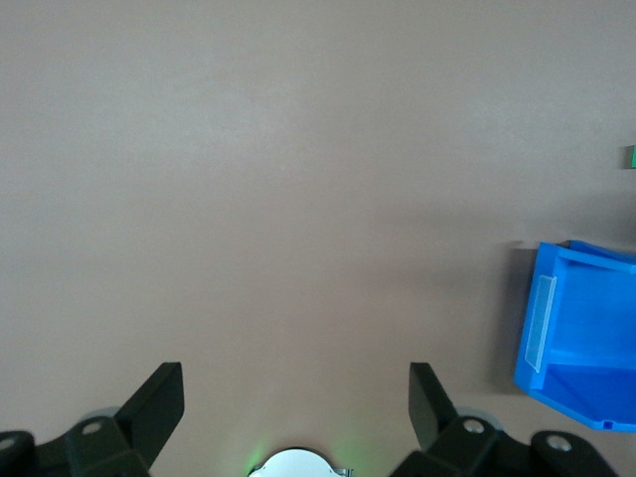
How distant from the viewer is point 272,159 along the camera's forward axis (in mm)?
619

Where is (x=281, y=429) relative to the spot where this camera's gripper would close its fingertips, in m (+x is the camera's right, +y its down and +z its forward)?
(-0.063, 0.290, 0.557)

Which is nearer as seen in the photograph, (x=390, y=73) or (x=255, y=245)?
(x=390, y=73)

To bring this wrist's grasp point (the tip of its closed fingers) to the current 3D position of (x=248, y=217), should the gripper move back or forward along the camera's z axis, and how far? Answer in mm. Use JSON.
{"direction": "forward", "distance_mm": 475}

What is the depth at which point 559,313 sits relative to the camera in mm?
642

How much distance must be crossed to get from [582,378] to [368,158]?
511mm

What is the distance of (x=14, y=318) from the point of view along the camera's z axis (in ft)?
2.284

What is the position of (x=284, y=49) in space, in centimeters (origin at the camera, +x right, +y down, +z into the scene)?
(-5.5, -29.5, 58.4)

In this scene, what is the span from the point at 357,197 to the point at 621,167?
0.416m

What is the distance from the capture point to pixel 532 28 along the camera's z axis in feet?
1.847

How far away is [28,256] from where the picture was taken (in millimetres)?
671

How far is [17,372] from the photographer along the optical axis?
718 millimetres

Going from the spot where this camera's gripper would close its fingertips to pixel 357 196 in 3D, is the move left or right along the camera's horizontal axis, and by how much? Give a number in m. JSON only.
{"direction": "right", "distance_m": 0.069}

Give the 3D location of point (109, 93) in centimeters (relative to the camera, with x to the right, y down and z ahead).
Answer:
(-33.6, -23.7, 60.8)

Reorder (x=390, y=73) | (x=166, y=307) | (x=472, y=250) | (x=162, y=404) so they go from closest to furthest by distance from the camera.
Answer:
(x=162, y=404) < (x=390, y=73) < (x=472, y=250) < (x=166, y=307)

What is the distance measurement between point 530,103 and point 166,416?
64.7 centimetres

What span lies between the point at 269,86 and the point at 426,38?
0.811 ft

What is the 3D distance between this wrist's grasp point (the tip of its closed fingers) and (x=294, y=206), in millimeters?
485

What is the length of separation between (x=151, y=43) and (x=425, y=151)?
458 mm

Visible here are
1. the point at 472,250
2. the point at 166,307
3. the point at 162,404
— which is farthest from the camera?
the point at 166,307

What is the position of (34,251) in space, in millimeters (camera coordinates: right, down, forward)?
(-502, 16, 669)

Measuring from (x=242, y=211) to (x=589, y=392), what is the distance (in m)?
0.625

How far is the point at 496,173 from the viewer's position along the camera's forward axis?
60.9 centimetres

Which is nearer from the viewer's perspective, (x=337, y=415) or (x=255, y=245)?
(x=255, y=245)

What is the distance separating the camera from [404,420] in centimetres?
70.6

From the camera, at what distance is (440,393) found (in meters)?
0.126

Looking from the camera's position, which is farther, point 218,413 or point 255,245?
point 218,413
